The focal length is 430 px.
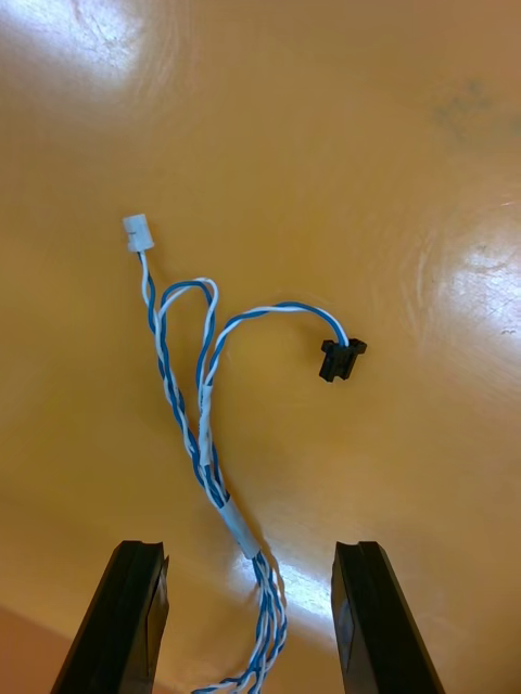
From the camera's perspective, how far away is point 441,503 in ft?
0.415

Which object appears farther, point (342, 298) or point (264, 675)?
point (264, 675)

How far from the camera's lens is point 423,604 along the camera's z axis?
137mm

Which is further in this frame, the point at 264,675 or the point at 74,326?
the point at 264,675

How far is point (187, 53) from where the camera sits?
0.100m

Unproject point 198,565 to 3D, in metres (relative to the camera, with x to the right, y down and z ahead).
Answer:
(-0.017, 0.071, 0.138)

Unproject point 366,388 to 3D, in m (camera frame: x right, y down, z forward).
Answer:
(0.032, 0.012, 0.118)

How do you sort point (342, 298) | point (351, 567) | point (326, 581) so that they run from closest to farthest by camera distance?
point (351, 567) < point (342, 298) < point (326, 581)

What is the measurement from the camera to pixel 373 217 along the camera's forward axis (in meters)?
0.107

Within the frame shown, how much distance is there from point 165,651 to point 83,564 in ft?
0.145

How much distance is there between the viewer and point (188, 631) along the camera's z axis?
146mm

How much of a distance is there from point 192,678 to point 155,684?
0.014 meters

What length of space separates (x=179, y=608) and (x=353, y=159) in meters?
0.148

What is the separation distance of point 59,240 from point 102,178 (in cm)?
2.0

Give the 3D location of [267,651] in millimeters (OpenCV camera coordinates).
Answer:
(6, 105, 146)

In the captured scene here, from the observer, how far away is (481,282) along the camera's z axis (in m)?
0.109

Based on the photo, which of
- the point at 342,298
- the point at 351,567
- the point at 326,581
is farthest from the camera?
the point at 326,581

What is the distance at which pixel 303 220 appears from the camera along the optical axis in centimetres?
10.8

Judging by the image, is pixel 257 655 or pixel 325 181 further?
pixel 257 655

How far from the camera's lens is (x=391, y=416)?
0.394 ft

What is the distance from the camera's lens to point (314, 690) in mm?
150

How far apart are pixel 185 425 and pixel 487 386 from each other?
0.085 meters
